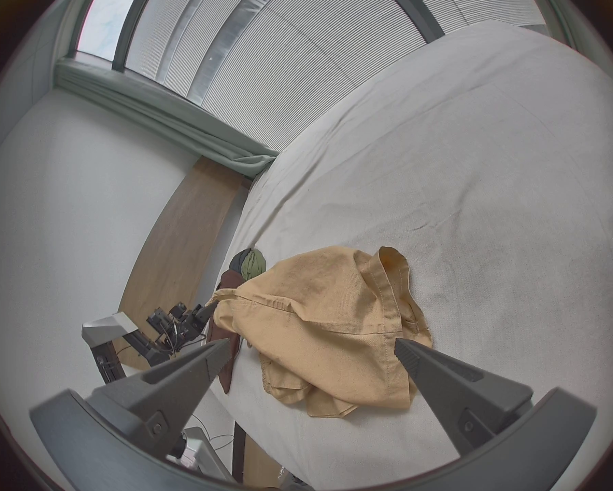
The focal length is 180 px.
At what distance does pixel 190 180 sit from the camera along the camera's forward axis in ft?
3.59

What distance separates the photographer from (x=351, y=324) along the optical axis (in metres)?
0.19

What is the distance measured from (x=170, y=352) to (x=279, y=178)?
2.825 ft

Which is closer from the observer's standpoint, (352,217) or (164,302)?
(352,217)

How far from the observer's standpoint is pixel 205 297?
3.104ft

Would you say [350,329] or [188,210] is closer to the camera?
[350,329]

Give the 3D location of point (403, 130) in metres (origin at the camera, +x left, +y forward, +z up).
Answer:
(-0.227, 0.343, 0.276)

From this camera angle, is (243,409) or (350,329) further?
(243,409)

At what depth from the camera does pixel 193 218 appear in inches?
40.66

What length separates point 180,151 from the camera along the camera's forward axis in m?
1.14

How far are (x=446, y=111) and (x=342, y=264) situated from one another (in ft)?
1.33

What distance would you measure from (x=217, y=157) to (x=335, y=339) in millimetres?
1395

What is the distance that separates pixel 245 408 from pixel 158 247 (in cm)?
95.2

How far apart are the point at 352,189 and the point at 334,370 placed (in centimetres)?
36.0

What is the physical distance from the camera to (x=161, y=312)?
38.5 cm

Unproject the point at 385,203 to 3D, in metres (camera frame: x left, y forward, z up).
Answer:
(-0.144, 0.304, 0.079)

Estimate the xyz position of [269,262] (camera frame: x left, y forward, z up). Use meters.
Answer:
(0.120, 0.565, -0.056)

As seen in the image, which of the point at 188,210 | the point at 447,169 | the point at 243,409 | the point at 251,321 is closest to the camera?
the point at 447,169

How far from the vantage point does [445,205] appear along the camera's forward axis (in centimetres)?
21.1

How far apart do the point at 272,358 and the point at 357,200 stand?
0.34 m

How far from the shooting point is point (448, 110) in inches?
10.11

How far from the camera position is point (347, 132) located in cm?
55.3

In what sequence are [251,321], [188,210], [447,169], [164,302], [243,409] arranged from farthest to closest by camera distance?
1. [188,210]
2. [164,302]
3. [243,409]
4. [251,321]
5. [447,169]
